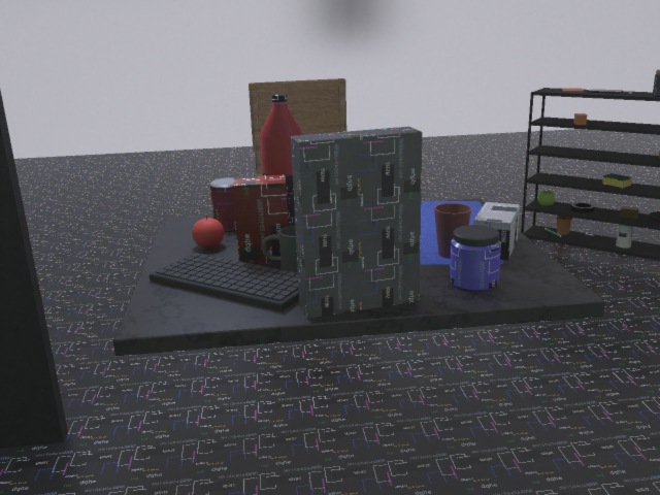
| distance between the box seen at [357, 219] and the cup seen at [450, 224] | 0.30 m |
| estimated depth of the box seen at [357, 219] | 1.04 m |
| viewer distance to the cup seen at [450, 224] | 1.28 m |
